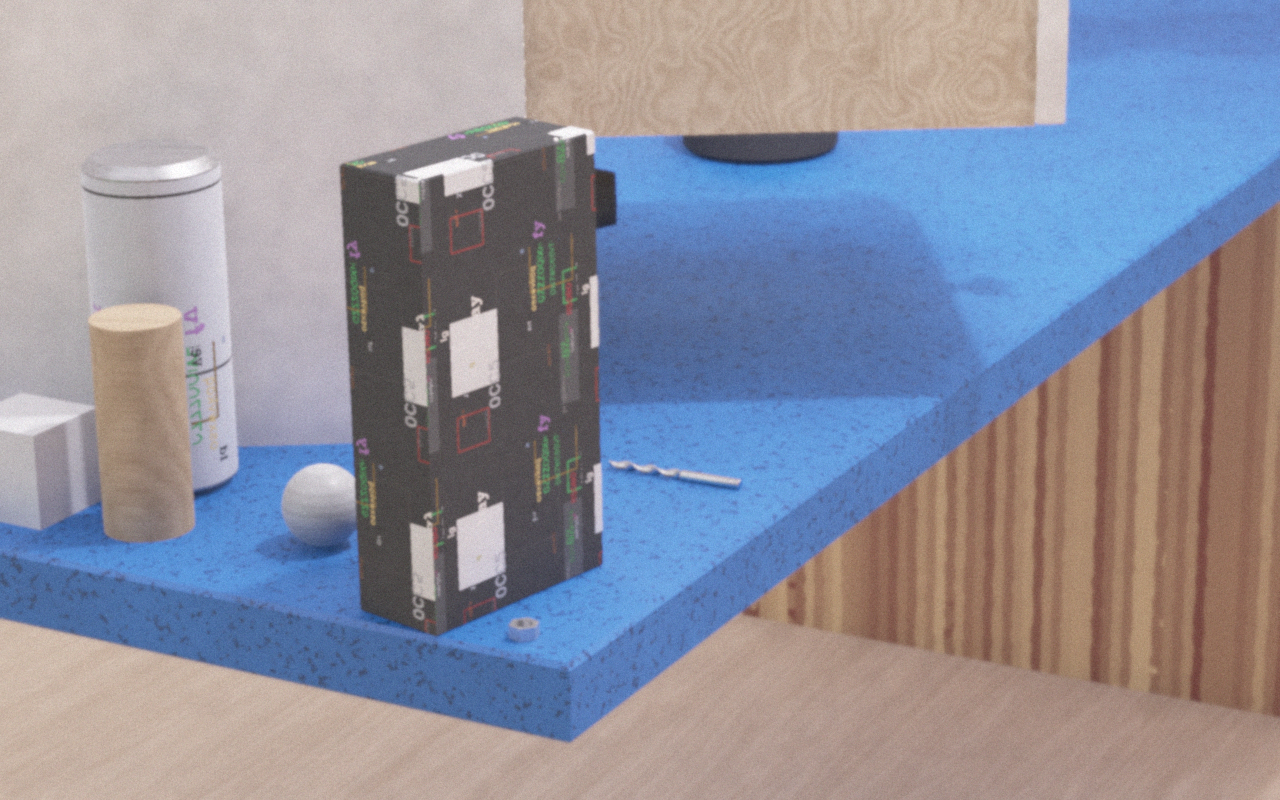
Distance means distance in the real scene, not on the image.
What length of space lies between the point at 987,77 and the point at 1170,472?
1217 millimetres

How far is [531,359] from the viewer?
1.10m

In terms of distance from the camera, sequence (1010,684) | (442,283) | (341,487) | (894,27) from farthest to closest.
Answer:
(1010,684) > (894,27) > (341,487) > (442,283)

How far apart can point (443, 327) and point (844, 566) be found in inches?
62.24

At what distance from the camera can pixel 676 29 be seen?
1.26 m

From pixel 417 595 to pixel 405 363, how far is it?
0.09m

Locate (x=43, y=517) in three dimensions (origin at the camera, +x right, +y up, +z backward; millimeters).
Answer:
(-228, -45, -1194)

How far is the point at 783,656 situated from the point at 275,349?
1369mm

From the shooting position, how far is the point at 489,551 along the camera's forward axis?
1.10 meters

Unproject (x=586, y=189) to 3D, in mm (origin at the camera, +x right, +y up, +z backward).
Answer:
(-19, 74, -1101)

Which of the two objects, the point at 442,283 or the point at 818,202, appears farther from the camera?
the point at 818,202

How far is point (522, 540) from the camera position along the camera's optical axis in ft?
3.65

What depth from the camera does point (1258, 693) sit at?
2464mm

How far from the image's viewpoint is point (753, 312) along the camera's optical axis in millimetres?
1448

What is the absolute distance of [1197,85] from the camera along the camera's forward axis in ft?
6.14

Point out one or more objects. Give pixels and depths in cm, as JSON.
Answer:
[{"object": "box", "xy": [473, 369], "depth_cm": 107.5}, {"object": "cube", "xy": [46, 460], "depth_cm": 119.1}]

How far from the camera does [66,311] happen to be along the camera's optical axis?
1.26m

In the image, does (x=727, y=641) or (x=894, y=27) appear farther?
(x=727, y=641)
